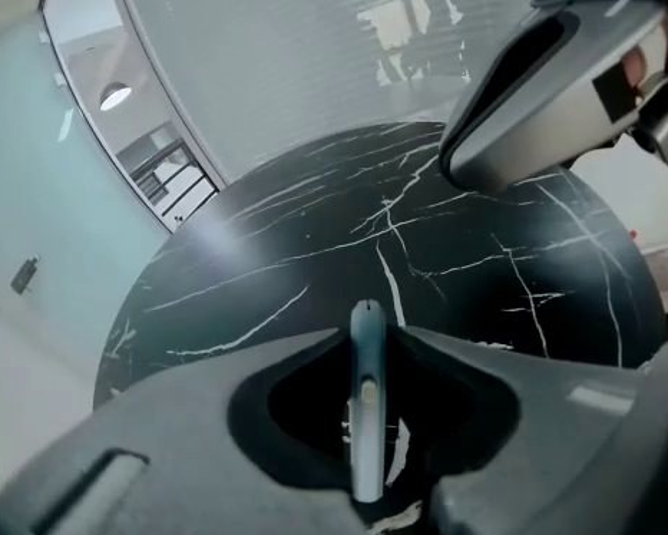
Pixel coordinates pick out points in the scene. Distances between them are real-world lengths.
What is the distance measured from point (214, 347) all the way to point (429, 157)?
14.51 inches

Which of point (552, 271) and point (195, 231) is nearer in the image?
point (552, 271)

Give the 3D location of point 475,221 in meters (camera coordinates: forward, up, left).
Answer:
(0.175, 0.040, -0.134)

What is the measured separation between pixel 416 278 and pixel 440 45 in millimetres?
520

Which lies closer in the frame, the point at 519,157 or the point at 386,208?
the point at 519,157

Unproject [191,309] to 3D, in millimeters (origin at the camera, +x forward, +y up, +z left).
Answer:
(283, -62, 196)

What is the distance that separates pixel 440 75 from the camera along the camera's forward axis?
33.2cm

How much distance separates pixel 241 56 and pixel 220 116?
0.217 metres

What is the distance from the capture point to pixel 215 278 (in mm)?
301

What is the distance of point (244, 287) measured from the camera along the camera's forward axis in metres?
0.262

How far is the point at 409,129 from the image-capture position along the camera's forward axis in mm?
356

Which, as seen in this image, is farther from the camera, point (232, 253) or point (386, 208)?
point (232, 253)

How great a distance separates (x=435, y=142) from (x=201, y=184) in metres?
2.307

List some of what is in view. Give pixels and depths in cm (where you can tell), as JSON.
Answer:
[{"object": "knife", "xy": [367, 422]}, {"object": "dark bench", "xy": [241, 248], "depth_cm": 32.1}, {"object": "table", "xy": [485, 248], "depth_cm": 15.6}]

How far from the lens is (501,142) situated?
0.053 meters

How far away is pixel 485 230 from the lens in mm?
165

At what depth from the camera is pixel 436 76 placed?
33.8 centimetres

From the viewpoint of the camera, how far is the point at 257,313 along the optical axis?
227 mm
